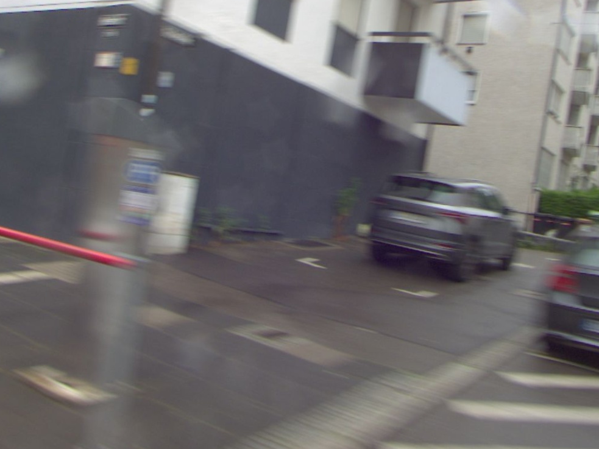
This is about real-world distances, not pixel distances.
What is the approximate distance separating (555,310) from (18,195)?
23.8 ft

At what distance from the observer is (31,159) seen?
8.63m

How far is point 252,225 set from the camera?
10.3 m

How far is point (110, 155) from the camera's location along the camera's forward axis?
3.69 metres

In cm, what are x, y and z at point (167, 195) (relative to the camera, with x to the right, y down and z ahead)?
(-177, -38, 806)

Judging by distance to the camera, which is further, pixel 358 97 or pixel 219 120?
pixel 358 97

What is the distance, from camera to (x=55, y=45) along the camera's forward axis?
8.49m

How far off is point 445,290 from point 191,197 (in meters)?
4.04

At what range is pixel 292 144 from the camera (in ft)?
35.7

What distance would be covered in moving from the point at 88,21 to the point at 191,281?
149 inches

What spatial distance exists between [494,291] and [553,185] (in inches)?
803

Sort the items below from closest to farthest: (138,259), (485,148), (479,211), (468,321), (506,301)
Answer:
(138,259) < (468,321) < (506,301) < (479,211) < (485,148)

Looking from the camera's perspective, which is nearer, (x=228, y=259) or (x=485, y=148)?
(x=228, y=259)

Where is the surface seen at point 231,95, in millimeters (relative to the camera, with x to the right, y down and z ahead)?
(-1072, -1942, 9301)

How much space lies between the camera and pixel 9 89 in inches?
358

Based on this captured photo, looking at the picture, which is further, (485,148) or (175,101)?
(485,148)

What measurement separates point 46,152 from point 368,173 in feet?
23.3

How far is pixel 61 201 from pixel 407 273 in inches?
219

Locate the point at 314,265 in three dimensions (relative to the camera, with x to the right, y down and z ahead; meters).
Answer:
(0.23, 0.63, 9.59)

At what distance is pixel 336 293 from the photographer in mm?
7810

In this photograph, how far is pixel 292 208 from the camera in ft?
36.8

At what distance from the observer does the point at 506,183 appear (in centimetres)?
2575

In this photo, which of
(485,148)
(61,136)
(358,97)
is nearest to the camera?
(61,136)
